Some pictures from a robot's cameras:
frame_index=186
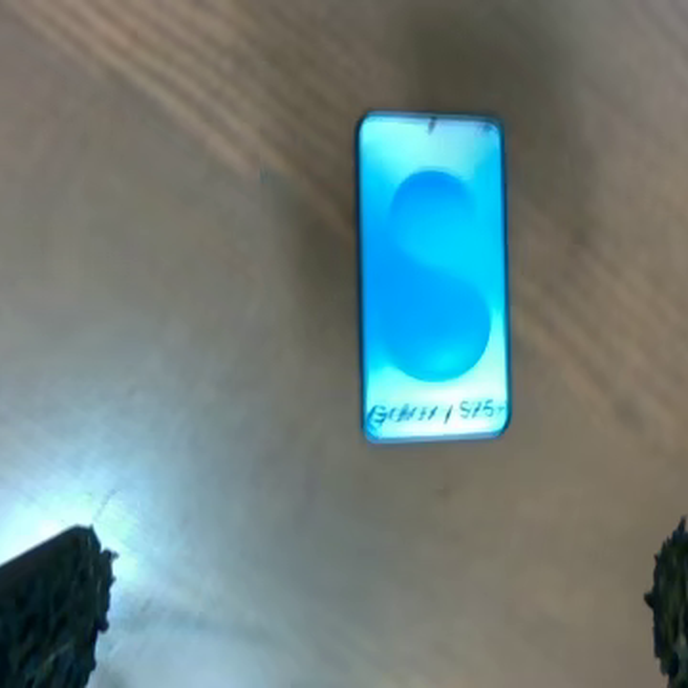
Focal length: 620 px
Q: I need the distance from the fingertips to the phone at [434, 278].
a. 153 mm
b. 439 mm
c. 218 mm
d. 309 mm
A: c
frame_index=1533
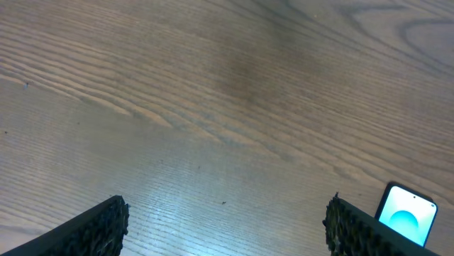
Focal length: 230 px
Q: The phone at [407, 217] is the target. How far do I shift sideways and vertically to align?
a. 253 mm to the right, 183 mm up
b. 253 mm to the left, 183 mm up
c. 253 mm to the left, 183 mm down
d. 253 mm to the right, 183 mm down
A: d
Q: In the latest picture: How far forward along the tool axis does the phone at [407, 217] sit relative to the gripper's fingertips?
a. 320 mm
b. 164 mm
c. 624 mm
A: b
